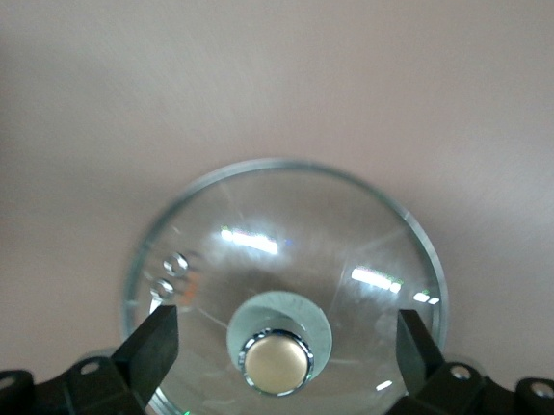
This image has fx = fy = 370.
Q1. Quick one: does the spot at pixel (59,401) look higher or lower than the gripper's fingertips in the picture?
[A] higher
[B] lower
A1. B

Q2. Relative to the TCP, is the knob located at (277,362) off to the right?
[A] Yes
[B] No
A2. B

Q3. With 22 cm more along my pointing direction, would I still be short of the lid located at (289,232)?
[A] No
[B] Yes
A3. A

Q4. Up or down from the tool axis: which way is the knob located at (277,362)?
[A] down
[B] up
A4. A

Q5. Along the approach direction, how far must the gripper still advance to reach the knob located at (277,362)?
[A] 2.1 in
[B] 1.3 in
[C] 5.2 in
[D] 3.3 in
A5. A

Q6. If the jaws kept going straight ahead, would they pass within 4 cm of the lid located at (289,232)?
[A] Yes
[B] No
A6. A

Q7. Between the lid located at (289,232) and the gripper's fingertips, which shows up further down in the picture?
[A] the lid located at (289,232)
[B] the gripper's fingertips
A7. B

